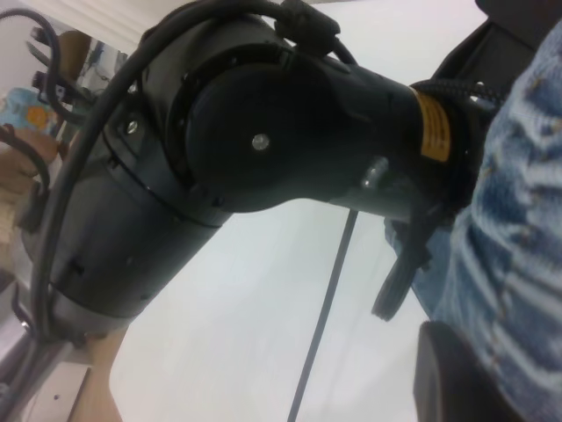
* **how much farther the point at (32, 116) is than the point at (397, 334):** 169.5 cm.
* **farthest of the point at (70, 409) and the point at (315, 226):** The point at (70, 409).
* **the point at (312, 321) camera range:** 47.7 cm.
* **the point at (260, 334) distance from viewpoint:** 53.1 cm.
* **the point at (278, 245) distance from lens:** 54.8 cm.
